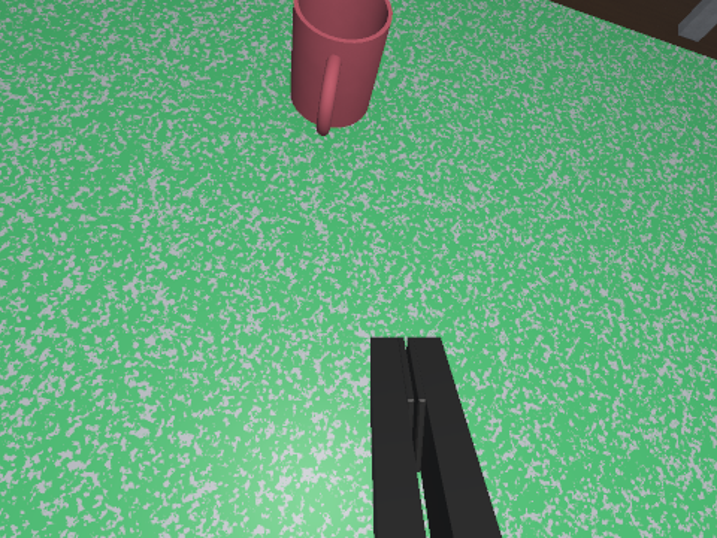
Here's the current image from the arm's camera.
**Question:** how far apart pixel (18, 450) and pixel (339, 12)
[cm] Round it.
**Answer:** 35 centimeters.

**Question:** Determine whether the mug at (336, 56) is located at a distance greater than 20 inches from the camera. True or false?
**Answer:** False.

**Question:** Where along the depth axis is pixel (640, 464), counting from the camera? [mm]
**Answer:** 294 millimeters.

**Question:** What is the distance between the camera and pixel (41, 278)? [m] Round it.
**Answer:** 0.27 meters.

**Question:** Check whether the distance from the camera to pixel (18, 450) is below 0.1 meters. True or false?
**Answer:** False.

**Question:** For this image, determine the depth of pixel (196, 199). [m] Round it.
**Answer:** 0.31 meters.

